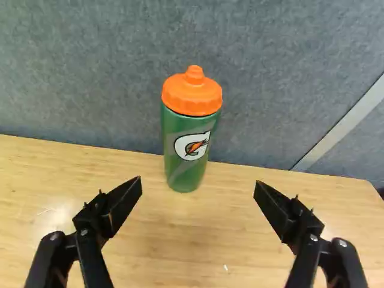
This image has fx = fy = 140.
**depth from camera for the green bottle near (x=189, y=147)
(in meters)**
0.184 m or so.

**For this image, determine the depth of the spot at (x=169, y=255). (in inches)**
Looks like 8.6 in.

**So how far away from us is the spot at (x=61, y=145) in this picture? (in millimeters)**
It's about 329 mm away.

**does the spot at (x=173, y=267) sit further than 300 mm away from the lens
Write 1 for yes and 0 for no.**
0

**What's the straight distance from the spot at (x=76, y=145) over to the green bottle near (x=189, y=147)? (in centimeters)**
It's about 31.3 cm.

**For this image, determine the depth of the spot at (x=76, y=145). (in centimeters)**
Its depth is about 33.5 cm.

